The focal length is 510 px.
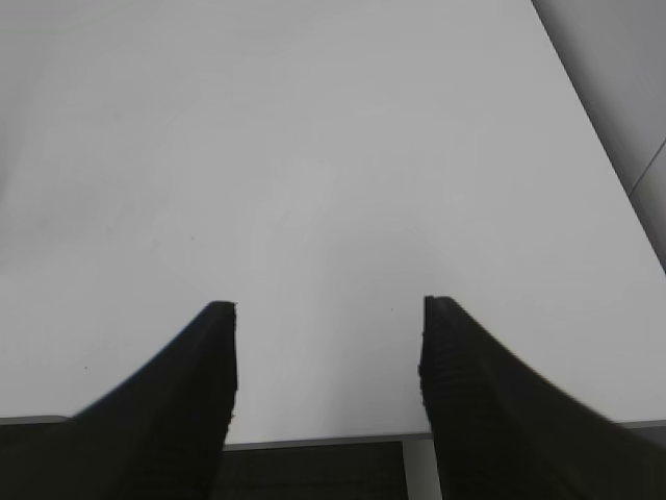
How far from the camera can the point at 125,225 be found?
42.4cm

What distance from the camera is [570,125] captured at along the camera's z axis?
0.474 m

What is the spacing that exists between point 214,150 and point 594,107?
0.381m

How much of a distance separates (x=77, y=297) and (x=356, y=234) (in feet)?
0.714

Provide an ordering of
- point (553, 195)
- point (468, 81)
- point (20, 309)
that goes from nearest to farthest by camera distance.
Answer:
point (20, 309), point (553, 195), point (468, 81)

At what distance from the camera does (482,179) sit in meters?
0.441

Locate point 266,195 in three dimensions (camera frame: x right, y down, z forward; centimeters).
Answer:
(-5.9, -3.1, 43.9)

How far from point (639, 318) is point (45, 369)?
41.8 centimetres

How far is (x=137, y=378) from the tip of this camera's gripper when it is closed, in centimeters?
4.8

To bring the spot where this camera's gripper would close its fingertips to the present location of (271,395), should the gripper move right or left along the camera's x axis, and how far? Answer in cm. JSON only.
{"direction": "left", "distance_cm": 4.2}

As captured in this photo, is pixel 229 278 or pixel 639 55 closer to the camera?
pixel 229 278

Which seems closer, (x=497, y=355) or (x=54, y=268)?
(x=497, y=355)

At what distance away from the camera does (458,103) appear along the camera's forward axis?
1.622 feet

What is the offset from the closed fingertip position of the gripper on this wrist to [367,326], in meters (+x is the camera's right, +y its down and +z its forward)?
(0.024, 0.043, 0.247)

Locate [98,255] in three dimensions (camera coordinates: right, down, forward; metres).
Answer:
(-0.188, 0.020, 0.408)

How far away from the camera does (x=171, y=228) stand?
0.421 metres

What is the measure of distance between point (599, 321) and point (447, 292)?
107 mm

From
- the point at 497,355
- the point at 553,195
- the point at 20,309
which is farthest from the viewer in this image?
the point at 553,195

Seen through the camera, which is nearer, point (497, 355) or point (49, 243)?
point (497, 355)

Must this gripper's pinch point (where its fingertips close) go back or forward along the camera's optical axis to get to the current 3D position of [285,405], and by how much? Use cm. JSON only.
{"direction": "forward", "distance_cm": 21.7}

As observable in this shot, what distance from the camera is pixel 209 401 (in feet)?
0.319

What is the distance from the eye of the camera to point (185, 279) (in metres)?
0.393

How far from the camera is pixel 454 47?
54.3 cm

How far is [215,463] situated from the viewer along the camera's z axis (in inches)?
4.08

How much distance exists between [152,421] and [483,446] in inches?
1.98

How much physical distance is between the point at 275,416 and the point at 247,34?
0.413 m

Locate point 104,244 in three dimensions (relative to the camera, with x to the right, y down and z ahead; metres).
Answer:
(-0.186, 0.011, 0.414)
